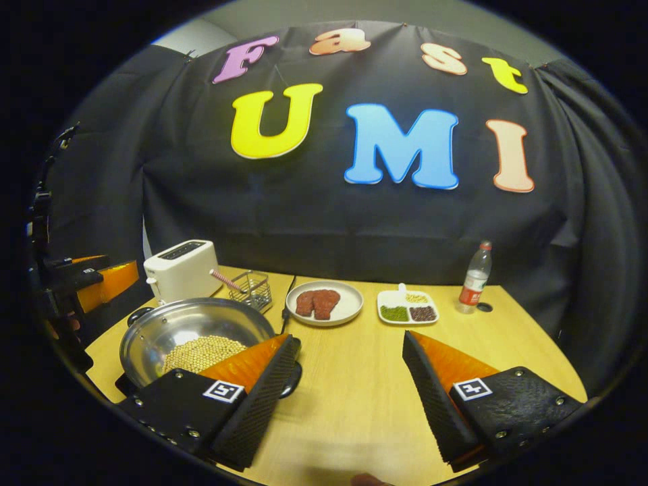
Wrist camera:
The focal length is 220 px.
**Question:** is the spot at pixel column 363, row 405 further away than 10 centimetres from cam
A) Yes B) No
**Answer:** A

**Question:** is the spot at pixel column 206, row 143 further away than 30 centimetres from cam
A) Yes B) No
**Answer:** A

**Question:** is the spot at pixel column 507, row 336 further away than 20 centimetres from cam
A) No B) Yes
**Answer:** B

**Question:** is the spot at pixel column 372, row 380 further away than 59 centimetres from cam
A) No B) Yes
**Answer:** A

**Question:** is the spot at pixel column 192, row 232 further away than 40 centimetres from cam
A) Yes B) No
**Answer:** A

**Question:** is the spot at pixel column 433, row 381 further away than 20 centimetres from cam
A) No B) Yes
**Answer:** A

